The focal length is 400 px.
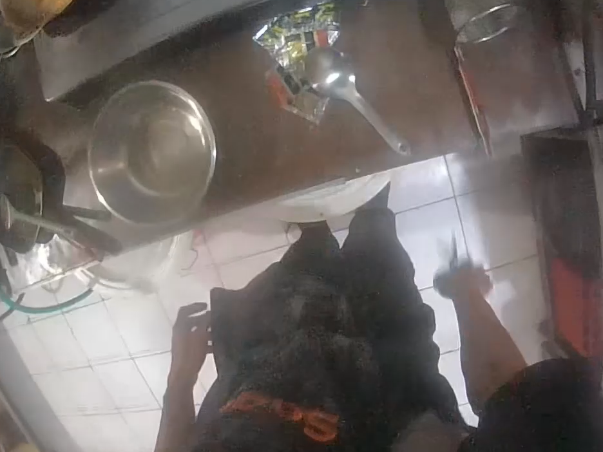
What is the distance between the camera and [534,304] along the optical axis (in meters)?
1.236

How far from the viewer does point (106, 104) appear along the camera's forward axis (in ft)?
2.035

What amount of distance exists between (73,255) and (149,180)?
276mm

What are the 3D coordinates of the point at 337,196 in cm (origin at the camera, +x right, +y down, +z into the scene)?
(8.3, -6.8, 90.8)

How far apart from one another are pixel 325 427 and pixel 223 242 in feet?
4.059

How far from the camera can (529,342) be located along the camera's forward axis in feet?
4.172

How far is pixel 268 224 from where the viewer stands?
4.597 feet

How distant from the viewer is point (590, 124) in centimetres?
59.1

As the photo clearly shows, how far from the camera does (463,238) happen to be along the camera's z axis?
1301 millimetres

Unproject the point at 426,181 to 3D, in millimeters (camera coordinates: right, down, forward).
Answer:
(420, -153, 1288)

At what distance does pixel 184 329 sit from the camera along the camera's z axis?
593 mm

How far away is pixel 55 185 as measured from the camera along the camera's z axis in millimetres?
747

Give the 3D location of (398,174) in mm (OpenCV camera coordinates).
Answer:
(323, -174, 1296)

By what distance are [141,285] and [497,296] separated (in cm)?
122.7

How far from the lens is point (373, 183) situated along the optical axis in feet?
3.005
